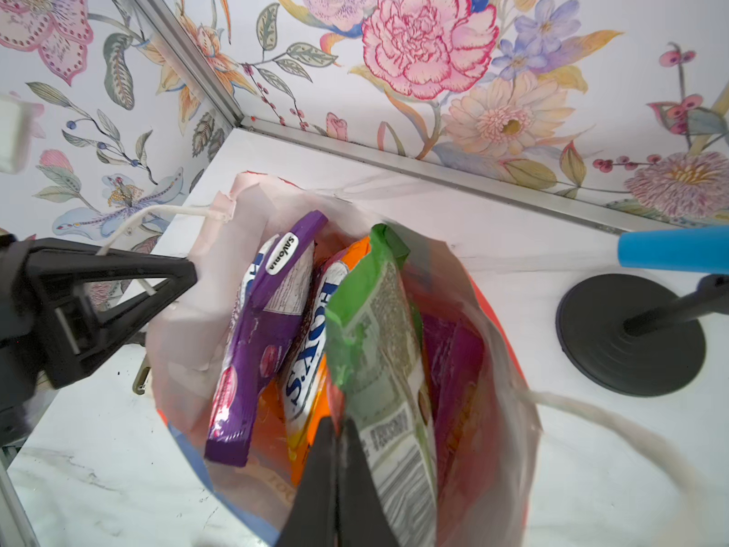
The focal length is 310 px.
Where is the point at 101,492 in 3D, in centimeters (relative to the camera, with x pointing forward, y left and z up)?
(41.9, 38.1, -29.6)

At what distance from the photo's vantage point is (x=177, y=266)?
7.29 inches

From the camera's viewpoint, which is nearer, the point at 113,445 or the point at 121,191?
the point at 113,445

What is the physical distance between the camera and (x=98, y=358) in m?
0.163

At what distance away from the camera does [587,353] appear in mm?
338

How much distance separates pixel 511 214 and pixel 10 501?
33.95 inches

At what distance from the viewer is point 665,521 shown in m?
0.300

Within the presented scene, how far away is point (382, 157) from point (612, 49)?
29.7 cm

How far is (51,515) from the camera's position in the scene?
42.5 cm

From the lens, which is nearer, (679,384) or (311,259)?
(311,259)

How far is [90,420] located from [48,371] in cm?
45.5

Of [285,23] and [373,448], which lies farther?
[285,23]

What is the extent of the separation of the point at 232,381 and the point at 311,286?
0.074 metres

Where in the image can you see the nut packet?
(380, 354)

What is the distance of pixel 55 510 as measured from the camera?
0.425 metres

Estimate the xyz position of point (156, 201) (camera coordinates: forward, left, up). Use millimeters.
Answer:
(585, 429, 139)

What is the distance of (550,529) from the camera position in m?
0.312

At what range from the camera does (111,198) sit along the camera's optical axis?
0.512 m
